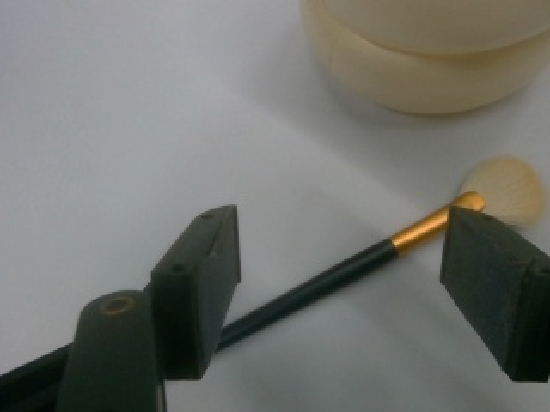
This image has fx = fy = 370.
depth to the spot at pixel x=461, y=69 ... 0.114 metres
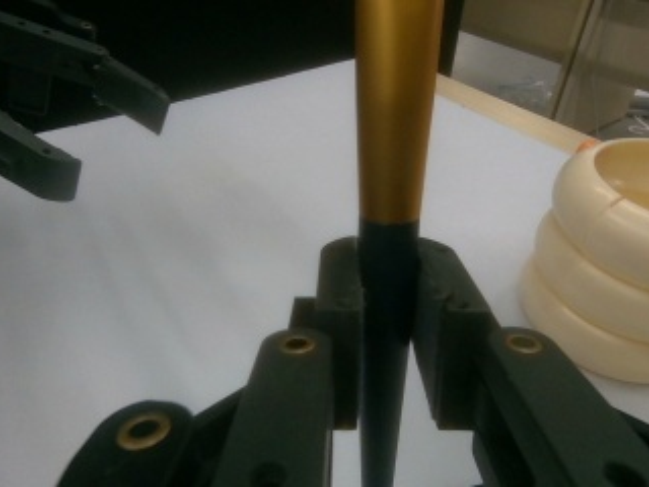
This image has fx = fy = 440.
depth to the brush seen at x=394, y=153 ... 0.073 metres
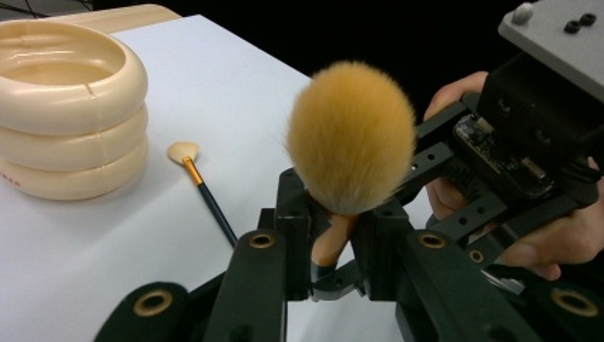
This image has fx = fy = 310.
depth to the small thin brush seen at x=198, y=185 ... 0.275 metres
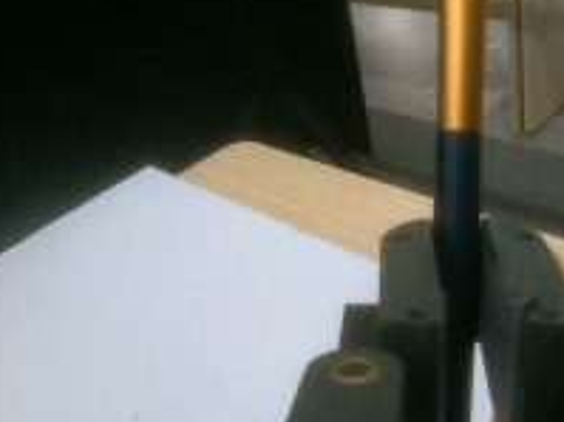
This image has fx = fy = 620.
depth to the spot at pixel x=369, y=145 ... 1.478 metres
